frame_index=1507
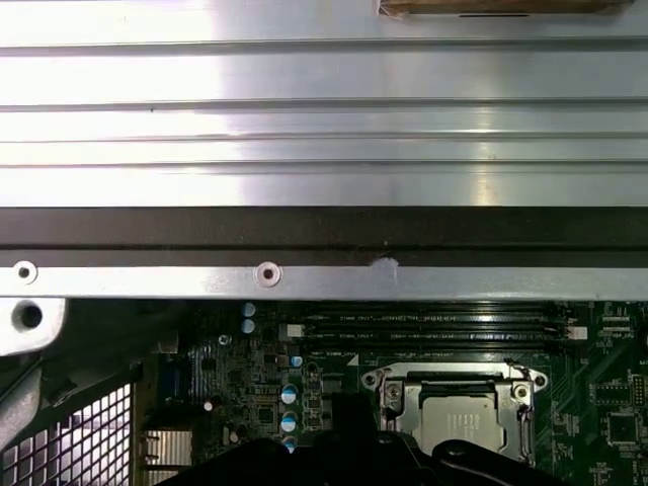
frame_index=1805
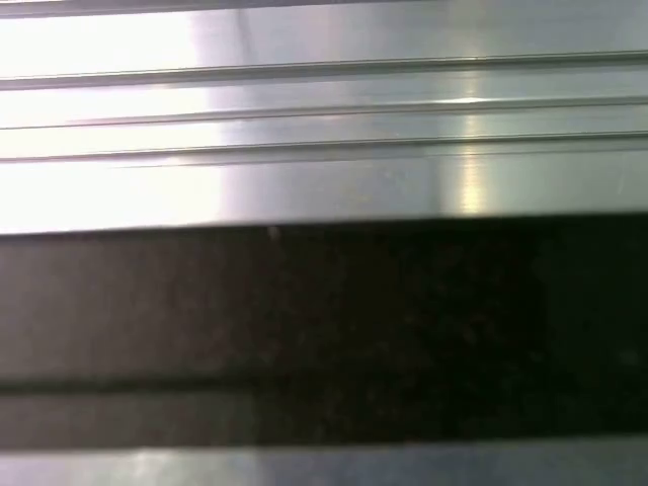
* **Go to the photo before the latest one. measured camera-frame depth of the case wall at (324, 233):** 78 mm
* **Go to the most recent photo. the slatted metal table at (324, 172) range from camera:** 201 mm
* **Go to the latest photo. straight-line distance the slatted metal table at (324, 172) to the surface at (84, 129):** 123 mm
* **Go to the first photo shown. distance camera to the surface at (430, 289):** 78 mm
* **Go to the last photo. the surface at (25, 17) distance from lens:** 198 mm
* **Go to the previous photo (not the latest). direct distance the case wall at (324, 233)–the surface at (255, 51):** 222 mm
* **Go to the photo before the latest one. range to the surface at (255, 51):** 257 mm
